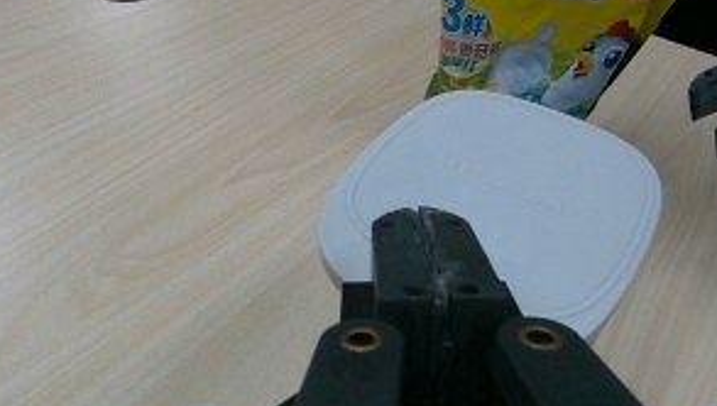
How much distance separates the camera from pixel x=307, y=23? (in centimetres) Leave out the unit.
43.9
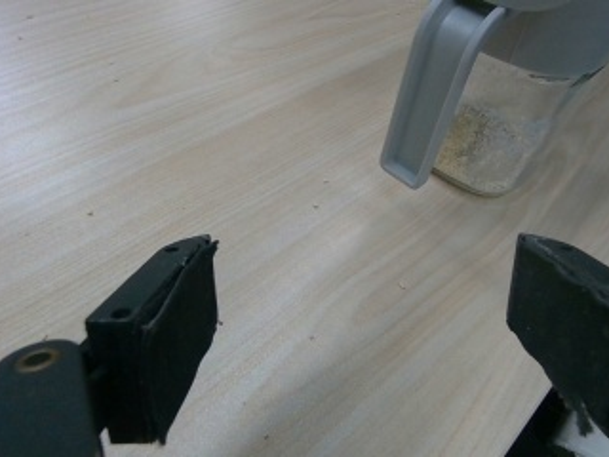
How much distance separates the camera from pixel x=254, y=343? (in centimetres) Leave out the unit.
15.1
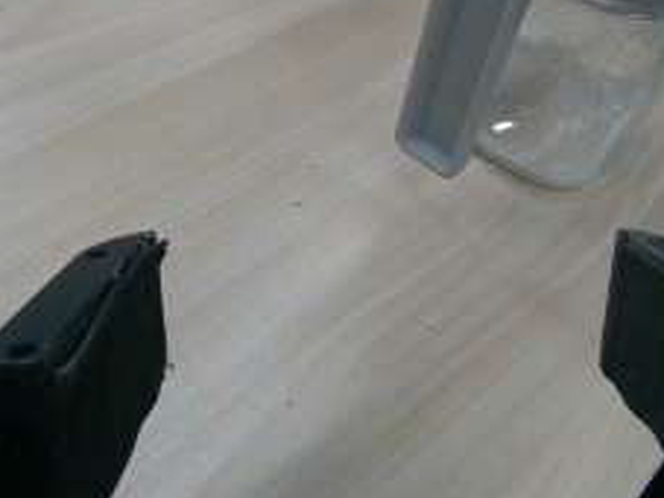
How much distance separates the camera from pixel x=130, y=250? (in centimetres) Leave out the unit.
9.0
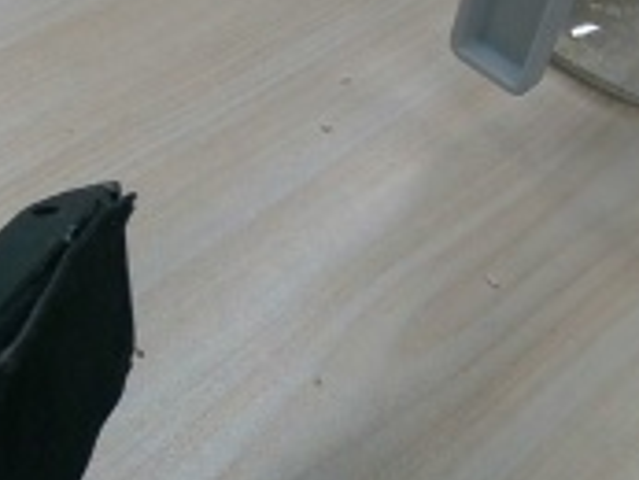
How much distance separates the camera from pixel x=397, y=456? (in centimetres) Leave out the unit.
14.9
